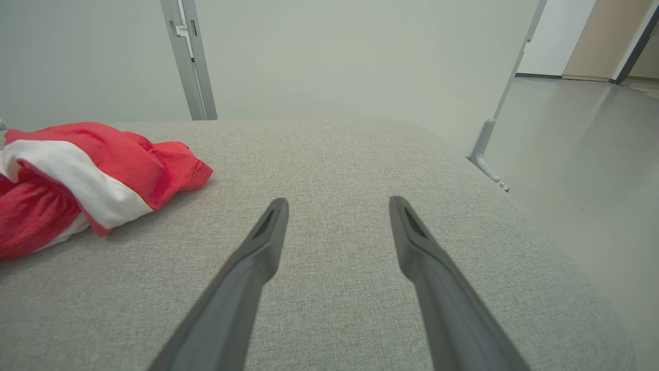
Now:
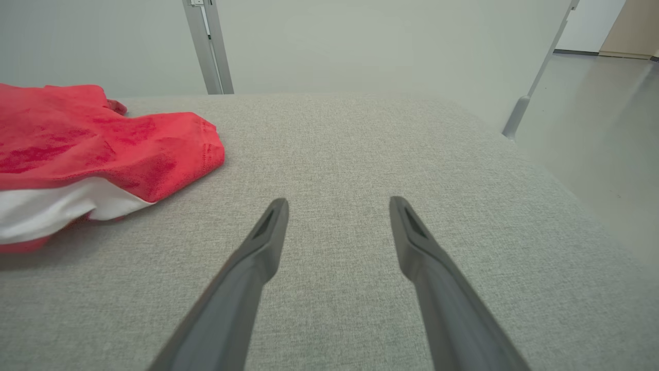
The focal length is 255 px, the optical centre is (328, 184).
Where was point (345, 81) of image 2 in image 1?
[324, 105]
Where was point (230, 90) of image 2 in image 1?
[213, 114]
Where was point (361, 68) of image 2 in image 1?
[339, 94]
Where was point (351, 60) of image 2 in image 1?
[329, 86]
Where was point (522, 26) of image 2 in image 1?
[483, 57]
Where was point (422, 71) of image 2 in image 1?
[395, 97]
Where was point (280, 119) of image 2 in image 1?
[260, 144]
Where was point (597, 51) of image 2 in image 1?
[560, 75]
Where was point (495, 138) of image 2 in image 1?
[455, 160]
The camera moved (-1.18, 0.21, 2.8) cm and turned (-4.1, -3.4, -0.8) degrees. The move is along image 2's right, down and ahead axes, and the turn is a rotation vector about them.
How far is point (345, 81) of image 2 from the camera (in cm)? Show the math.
Same point in image 1: (324, 105)
Lens distortion: small
Corrected for the turn = (324, 105) rotated by (4.1, 3.4, 0.8) degrees = (340, 84)
Parallax in x = 340 - 345 = -5 px, too small to triangulate
Depth by eye: about 75.9 cm
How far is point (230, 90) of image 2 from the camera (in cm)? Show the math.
Same point in image 1: (213, 114)
Lens distortion: small
Corrected for the turn = (213, 114) rotated by (4.1, 3.4, 0.8) degrees = (230, 94)
Parallax in y = 94 - 90 = 4 px, too small to triangulate
Depth by eye: about 74.2 cm
